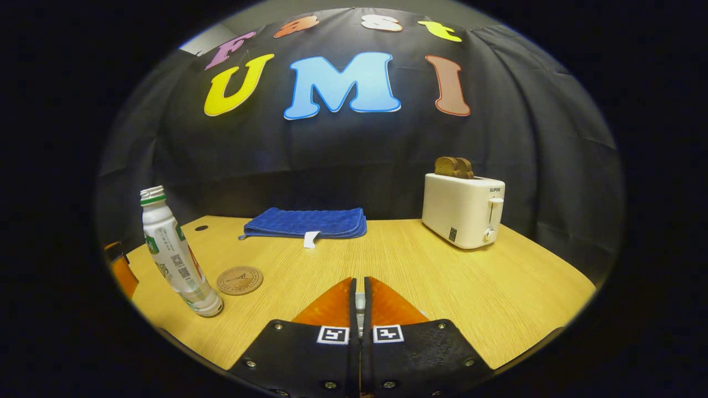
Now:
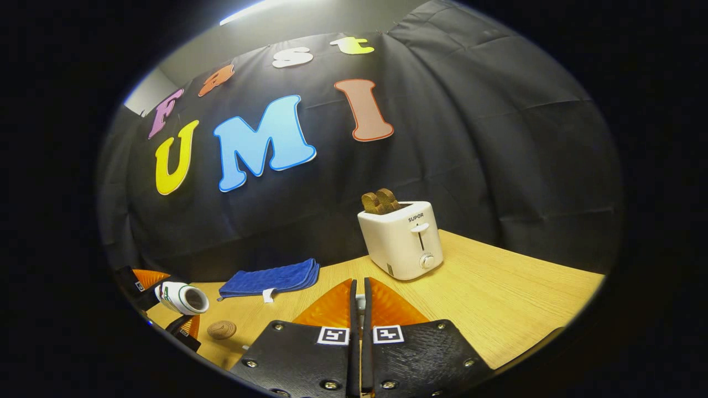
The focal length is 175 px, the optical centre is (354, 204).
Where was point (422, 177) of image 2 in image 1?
[484, 162]
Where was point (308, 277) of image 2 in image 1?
[359, 226]
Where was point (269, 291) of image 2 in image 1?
[312, 233]
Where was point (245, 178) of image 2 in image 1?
[317, 110]
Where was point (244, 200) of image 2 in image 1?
[308, 132]
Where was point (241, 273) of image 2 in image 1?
[274, 210]
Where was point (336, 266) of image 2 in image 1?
[384, 223]
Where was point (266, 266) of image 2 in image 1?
[306, 207]
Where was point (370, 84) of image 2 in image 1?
[457, 67]
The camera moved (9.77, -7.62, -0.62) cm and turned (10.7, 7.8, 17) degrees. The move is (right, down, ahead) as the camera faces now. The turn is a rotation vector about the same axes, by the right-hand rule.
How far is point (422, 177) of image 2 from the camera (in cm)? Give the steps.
Match in image 1: (484, 162)
Lens distortion: too large to triangulate
Depth by eye ≈ 59.1 cm
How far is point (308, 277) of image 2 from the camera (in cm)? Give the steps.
Match in image 1: (359, 226)
Lens distortion: too large to triangulate
Depth by eye ≈ 39.8 cm
